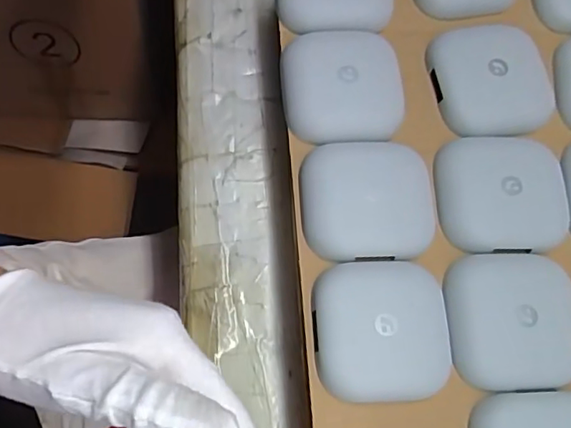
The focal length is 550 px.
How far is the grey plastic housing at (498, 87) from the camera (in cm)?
29.7
